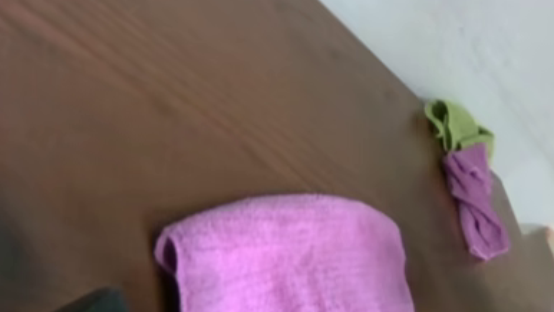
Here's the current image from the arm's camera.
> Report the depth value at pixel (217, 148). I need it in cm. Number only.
35.2
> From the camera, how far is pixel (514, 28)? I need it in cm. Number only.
73.1
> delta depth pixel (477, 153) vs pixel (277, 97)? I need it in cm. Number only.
30.3
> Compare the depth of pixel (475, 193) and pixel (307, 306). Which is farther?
pixel (475, 193)
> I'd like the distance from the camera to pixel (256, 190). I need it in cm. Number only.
36.4
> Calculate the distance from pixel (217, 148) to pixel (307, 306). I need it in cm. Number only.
13.2
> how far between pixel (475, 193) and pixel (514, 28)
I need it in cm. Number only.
28.7
